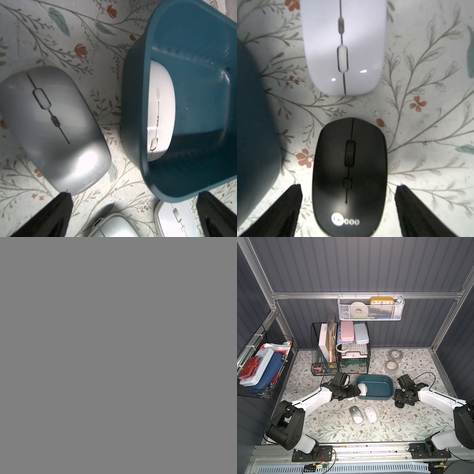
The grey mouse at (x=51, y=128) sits 104 millimeters from the camera.
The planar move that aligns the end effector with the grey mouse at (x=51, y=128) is 61 millimeters to the left and 37 millimeters up.
